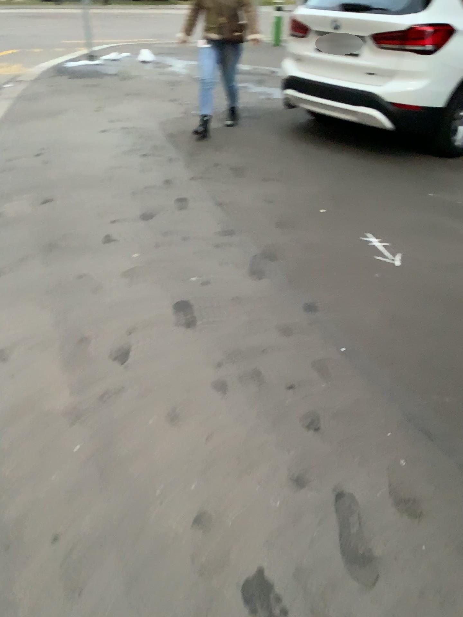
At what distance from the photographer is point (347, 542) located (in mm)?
1424

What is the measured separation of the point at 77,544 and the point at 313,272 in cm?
179

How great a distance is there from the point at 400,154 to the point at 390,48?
950 mm

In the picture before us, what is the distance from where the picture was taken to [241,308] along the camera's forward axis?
244 centimetres

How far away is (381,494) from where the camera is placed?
1.56 meters

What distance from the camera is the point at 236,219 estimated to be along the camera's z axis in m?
3.31

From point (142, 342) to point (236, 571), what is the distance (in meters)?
1.08

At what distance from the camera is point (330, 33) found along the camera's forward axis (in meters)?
4.30

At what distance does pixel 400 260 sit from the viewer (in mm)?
2881

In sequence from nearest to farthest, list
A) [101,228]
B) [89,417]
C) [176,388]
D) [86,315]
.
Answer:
[89,417]
[176,388]
[86,315]
[101,228]

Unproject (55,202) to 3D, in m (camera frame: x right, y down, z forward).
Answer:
(-1.20, -0.68, 3.48)

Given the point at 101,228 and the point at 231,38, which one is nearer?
the point at 101,228

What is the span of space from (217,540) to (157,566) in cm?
18

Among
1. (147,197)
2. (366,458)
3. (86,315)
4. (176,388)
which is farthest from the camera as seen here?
(147,197)

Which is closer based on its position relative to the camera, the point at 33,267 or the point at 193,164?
the point at 33,267

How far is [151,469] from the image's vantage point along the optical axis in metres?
1.64

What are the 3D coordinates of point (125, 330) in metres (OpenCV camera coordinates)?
(-0.47, 0.13, 2.28)

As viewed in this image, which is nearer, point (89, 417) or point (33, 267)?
point (89, 417)

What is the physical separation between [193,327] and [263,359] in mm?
377

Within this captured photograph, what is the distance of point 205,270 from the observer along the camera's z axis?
2742 millimetres

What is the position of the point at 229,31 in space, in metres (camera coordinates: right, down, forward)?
(-0.01, -2.46, 4.62)

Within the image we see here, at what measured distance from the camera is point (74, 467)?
5.40 feet

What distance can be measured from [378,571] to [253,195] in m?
2.77
